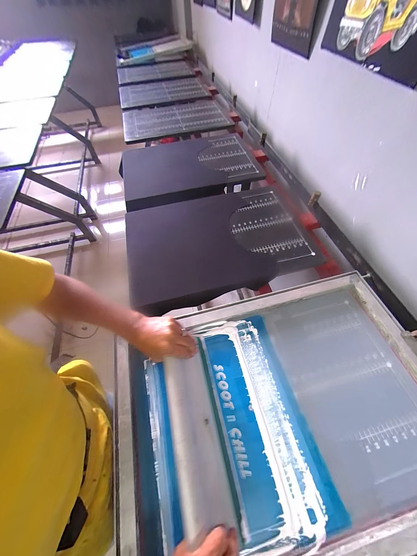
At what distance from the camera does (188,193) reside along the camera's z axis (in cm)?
80.1

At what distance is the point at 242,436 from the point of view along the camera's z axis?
0.391 metres

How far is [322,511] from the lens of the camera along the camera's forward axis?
33.3cm

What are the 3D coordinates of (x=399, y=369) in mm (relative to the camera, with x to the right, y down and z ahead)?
(423, 202, 438)

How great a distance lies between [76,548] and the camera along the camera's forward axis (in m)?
0.308

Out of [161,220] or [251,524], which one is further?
[161,220]

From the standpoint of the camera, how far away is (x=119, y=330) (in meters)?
0.390

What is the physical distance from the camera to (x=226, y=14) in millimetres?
1174

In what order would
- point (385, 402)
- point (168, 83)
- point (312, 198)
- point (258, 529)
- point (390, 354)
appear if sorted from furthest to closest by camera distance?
point (168, 83)
point (312, 198)
point (390, 354)
point (385, 402)
point (258, 529)

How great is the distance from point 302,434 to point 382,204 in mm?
660

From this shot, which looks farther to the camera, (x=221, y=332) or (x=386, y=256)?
(x=386, y=256)

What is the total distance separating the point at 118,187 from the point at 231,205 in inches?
91.66

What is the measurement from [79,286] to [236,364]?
1.240 feet

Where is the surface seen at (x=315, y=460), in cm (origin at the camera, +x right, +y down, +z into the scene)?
(19.9, 33.8, 36.8)

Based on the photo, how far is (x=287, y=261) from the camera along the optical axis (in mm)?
612

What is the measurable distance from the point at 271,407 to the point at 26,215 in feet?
7.781

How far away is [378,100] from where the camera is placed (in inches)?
20.58

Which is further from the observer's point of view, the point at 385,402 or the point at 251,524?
the point at 385,402

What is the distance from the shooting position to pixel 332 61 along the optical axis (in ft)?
2.050

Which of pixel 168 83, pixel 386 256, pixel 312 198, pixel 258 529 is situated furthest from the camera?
pixel 168 83

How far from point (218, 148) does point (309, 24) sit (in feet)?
1.517

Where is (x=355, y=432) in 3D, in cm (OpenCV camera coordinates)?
(28.7, 30.2, 38.8)

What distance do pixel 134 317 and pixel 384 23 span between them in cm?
87.6
